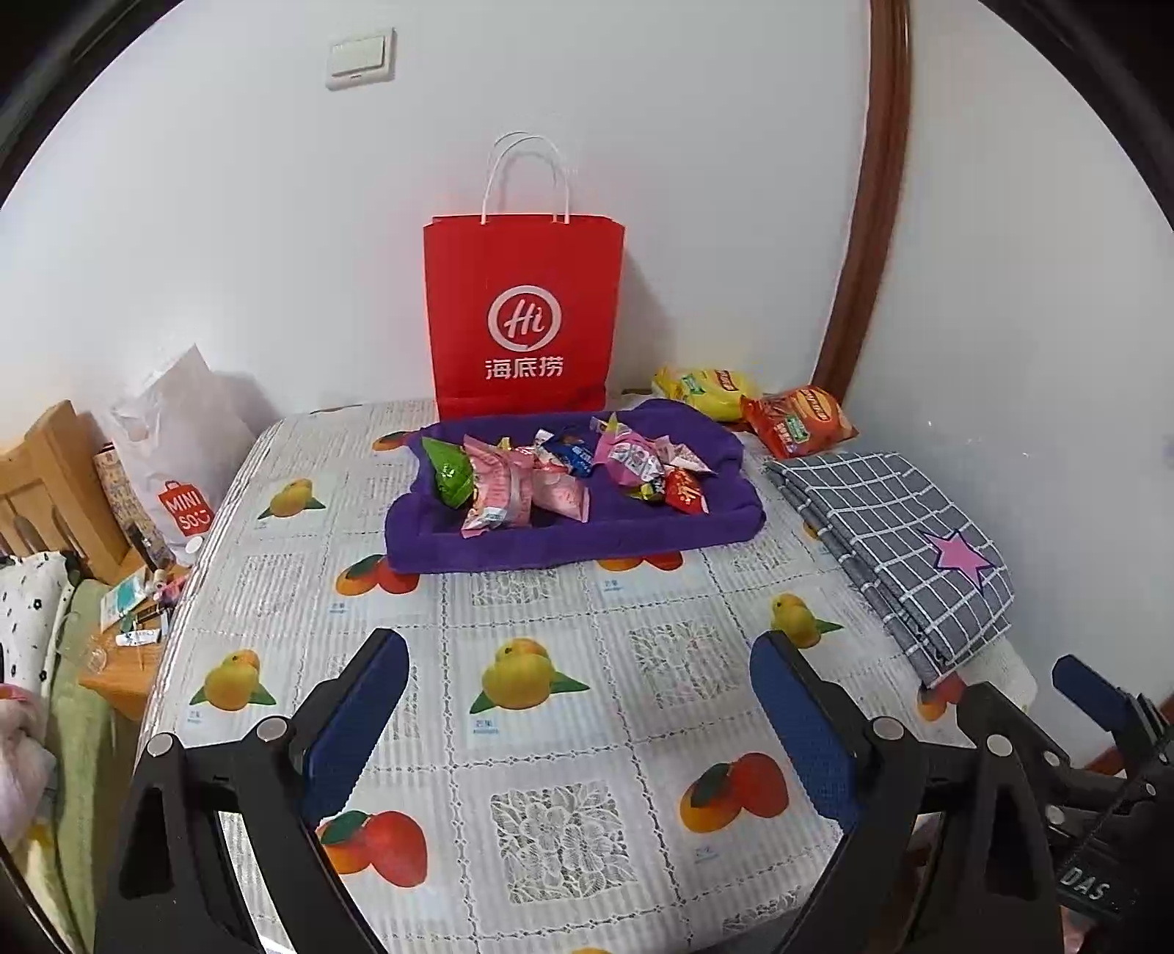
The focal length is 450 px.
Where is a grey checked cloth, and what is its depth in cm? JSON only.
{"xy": [935, 577], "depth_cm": 37.3}
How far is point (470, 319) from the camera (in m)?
0.479
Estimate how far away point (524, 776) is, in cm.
25.7
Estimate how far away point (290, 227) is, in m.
0.421
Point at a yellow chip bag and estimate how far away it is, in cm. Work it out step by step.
Pixel: (715, 392)
Edges: (664, 367), (740, 403)
Span in the image = sqrt((740 - 664)**2 + (403 - 367)**2) = 84 px
Actual span ~ 12.8 cm
Depth = focal length * actual span / span in the image = 450 * 12.8 / 84 = 68.6 cm
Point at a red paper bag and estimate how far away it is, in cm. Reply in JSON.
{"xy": [523, 293], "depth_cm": 47.1}
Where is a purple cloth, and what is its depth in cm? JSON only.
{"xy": [425, 541], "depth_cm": 37.0}
